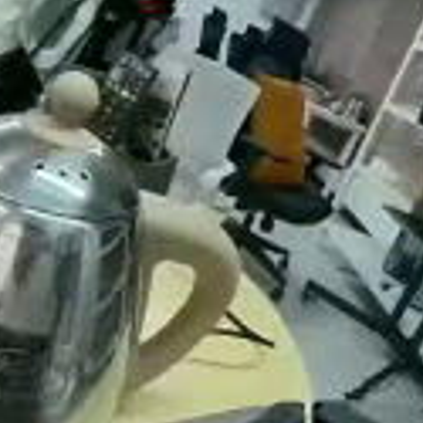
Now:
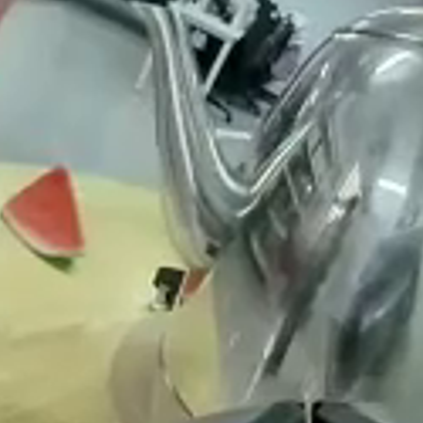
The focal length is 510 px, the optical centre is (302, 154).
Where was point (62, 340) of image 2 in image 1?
out of view
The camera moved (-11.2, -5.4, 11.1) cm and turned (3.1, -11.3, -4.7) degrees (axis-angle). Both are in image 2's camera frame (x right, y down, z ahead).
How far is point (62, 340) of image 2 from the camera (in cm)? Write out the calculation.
In image 1: out of view, so can't triangulate
Depth by eye ≈ 30.7 cm
